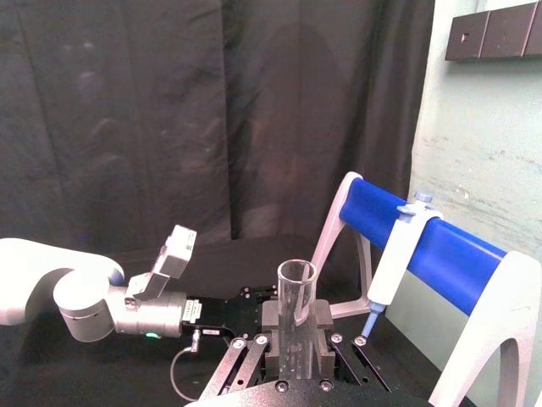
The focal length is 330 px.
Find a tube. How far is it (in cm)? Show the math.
Location: (296, 273)
Edge pixels: (279, 319), (315, 319)
Span in the image = 315 - 279 = 36 px
Real span ≈ 1.5 cm
Distance from the camera = focal length * real span / span in the image = 330 * 1.5 / 36 = 13.8 cm
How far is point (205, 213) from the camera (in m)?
0.837
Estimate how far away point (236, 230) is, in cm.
90.0
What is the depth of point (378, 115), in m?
0.841
